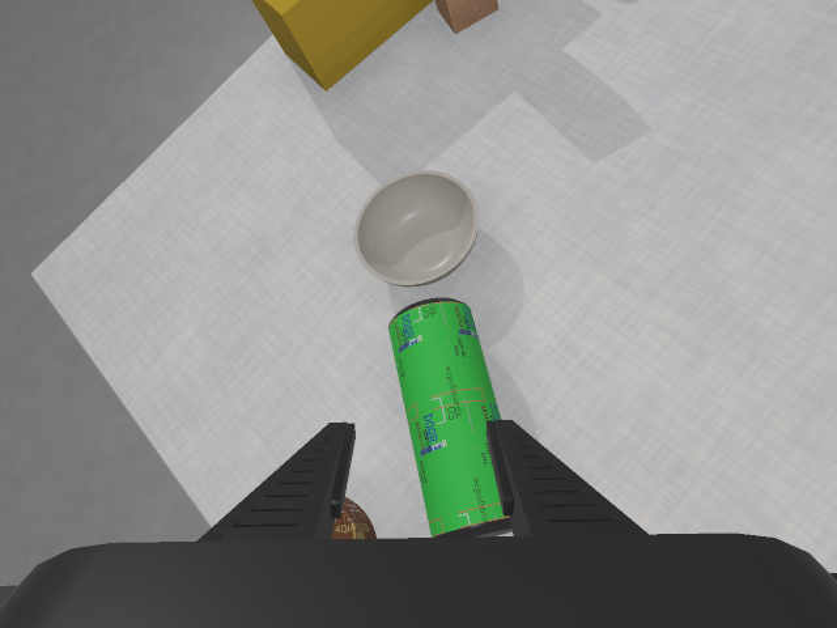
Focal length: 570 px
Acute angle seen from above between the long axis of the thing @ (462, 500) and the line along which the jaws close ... 78°
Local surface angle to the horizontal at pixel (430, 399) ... 12°
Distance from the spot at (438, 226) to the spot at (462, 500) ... 0.198 m
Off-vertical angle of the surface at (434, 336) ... 79°
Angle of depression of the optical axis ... 63°
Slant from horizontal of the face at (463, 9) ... 90°
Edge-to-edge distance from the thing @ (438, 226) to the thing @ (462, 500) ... 0.022 m
